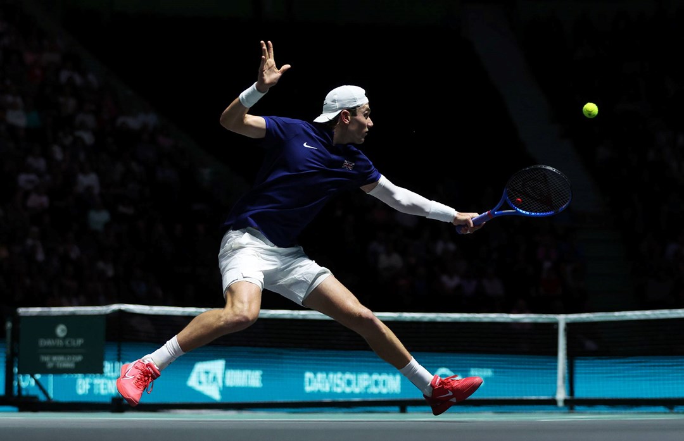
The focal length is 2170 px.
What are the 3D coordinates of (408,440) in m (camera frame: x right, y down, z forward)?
(0.31, 1.02, 10.05)

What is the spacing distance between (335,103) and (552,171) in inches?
68.8

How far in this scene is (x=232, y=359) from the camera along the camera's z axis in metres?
17.7

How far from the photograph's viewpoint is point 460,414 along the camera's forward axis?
16578 millimetres

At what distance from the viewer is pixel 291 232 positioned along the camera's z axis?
36.2 feet

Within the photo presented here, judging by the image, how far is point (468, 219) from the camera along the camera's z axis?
460 inches

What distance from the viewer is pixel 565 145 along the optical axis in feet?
113

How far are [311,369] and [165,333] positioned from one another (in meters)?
1.24

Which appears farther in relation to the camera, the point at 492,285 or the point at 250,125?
the point at 492,285

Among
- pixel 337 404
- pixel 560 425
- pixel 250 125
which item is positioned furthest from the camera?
pixel 337 404

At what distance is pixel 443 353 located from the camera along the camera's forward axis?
18.3 meters

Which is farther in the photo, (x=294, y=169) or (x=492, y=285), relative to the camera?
(x=492, y=285)

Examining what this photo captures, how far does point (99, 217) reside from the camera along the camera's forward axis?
26.6 m

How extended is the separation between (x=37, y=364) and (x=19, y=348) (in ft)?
0.71

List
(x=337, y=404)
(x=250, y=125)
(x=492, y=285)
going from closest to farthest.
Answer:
(x=250, y=125), (x=337, y=404), (x=492, y=285)

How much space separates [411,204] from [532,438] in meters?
1.83

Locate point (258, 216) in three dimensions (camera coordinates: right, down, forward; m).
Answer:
(-0.42, -0.02, 10.86)

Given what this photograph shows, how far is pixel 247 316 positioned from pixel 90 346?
23.6ft

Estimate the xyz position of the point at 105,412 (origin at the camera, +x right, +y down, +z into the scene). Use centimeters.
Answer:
(-186, 151, 1702)

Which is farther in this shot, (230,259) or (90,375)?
(90,375)

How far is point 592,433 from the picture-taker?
37.4ft

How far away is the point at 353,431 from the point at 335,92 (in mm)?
1858

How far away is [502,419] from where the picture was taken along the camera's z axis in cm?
1509
